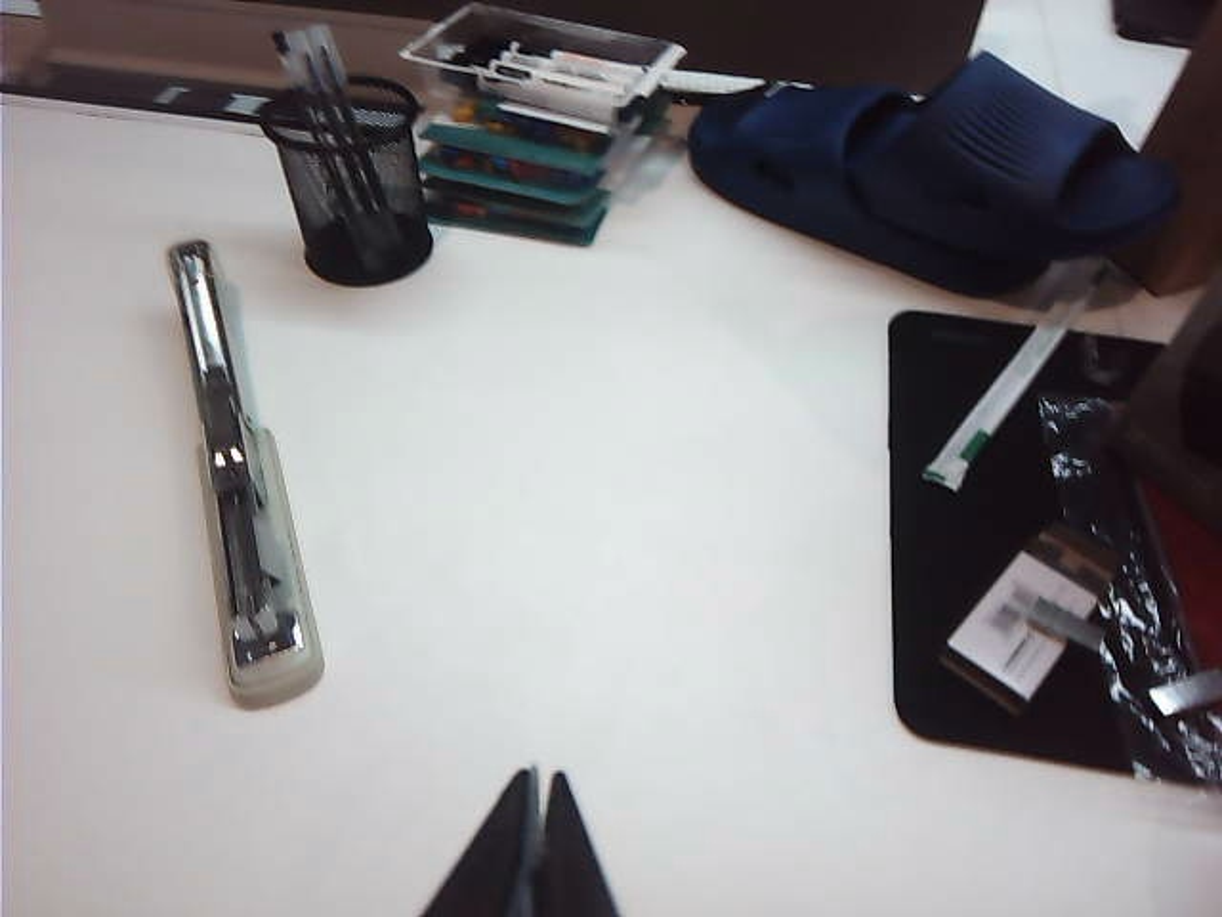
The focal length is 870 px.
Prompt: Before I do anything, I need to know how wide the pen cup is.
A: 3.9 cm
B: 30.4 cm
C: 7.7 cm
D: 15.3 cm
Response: C

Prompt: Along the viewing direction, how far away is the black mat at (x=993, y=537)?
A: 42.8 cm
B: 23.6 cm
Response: A

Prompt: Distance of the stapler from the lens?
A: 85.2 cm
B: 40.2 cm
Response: B

